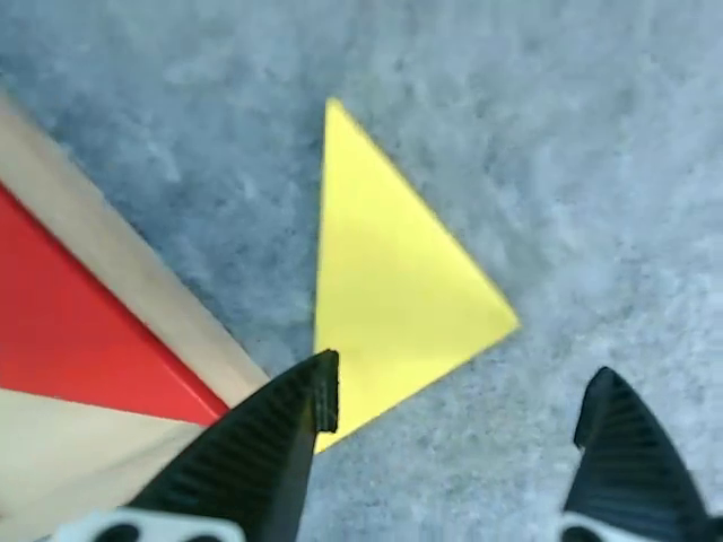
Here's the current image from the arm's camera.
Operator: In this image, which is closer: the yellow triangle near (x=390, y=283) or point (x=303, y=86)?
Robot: Point (x=303, y=86)
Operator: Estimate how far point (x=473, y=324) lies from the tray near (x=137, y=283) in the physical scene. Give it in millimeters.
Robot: 81 millimeters
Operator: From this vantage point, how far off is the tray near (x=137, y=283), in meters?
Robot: 0.115 meters
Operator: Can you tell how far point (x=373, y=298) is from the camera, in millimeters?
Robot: 126 millimeters
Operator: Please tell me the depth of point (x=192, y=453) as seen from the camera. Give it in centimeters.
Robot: 8.6 centimeters
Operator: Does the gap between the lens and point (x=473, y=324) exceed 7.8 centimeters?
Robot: Yes
